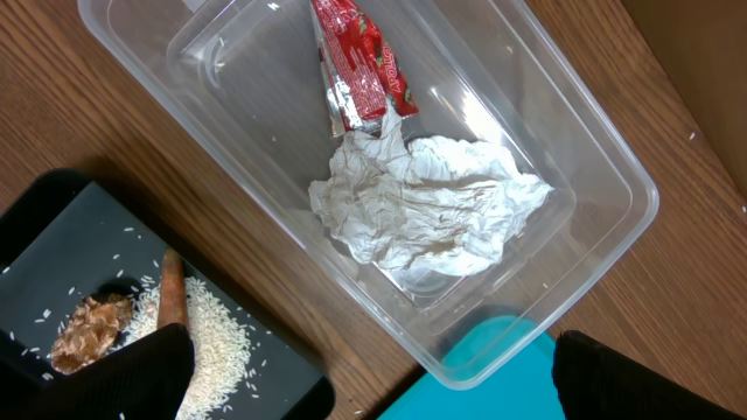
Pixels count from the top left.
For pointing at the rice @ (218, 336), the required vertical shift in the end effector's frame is down.
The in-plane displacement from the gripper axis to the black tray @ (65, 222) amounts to 24.0 centimeters left and 6.3 centimeters down.
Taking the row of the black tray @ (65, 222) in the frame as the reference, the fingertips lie below it.
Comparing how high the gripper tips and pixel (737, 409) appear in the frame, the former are higher.
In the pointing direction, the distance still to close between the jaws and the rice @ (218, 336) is 16.7 centimeters.
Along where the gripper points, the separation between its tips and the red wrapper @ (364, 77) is 21.4 centimeters.
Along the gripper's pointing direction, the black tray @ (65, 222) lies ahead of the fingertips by 18.6 centimeters.
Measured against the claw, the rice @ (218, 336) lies left.
